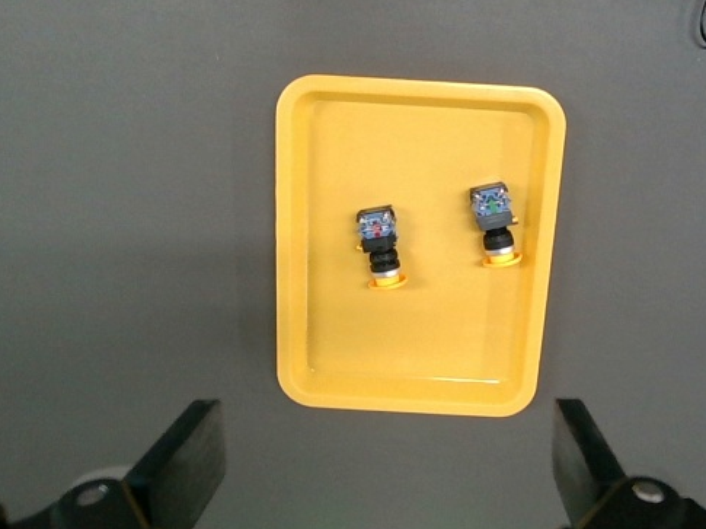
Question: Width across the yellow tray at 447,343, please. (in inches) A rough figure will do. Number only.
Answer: 10

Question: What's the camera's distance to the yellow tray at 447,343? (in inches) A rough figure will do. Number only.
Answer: 23

